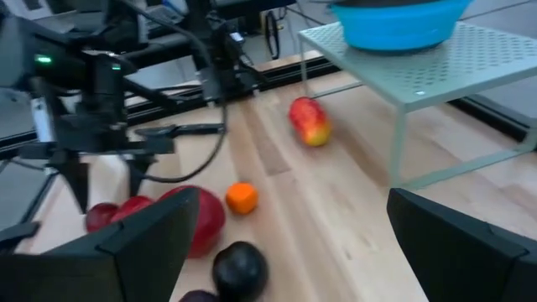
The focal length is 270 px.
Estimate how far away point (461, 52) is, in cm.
33.7
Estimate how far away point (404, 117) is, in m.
0.28
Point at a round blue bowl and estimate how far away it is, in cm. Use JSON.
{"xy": [409, 28], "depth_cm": 31.4}
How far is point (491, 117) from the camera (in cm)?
42.3
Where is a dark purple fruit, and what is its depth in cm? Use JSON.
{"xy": [239, 264], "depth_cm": 25.8}
